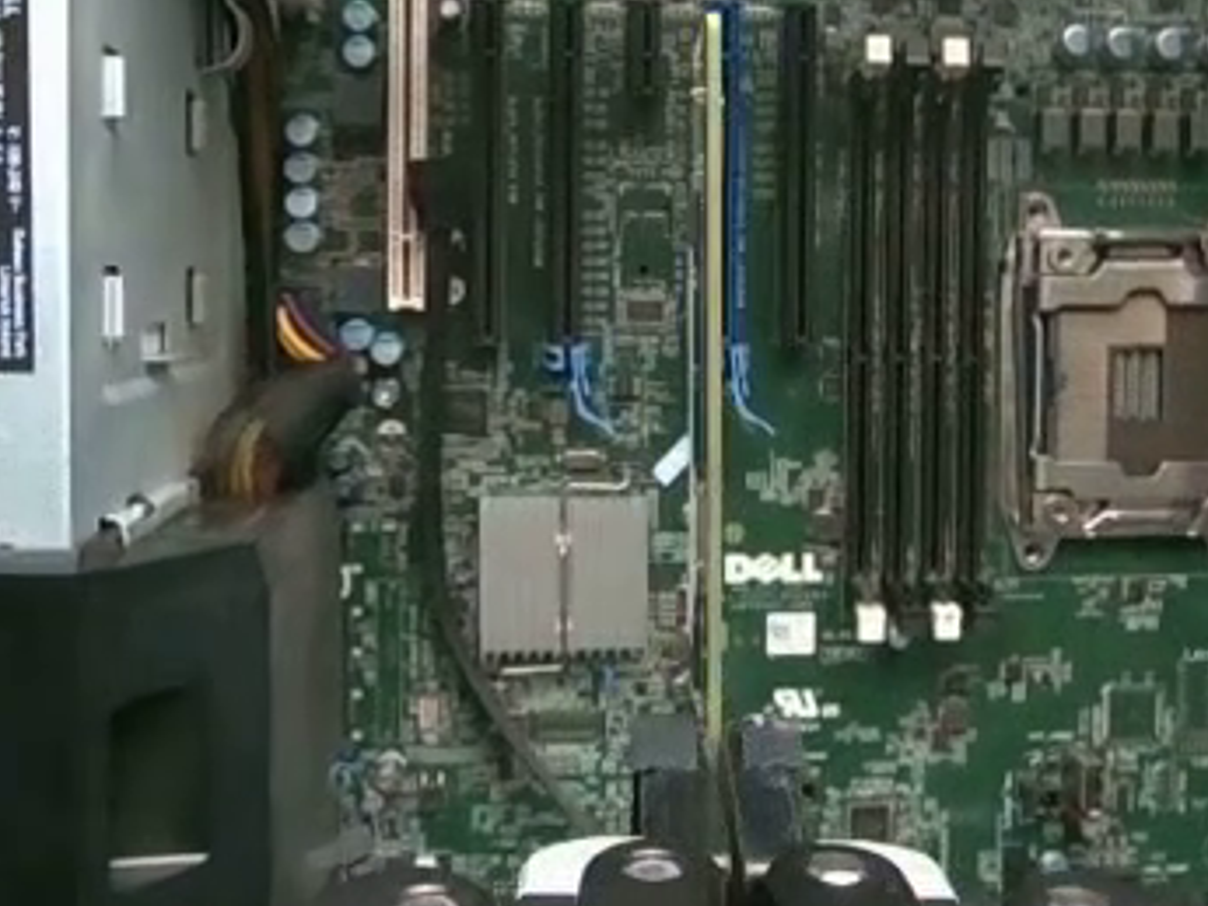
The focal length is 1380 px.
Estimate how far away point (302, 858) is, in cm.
28.3
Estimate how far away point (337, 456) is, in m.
0.355
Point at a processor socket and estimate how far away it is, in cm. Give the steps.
Position in the image: (1136, 390)
Endpoints: (1136, 232), (1136, 536)
Size in the image = 536 - 232 = 304 px
Actual size ~ 8.3 cm
Distance from the camera = focal length * actual size / size in the image = 1380 * 8.3 / 304 = 37.7 cm
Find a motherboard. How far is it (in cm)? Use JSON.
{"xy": [919, 400], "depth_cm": 37.4}
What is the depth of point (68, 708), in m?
0.216
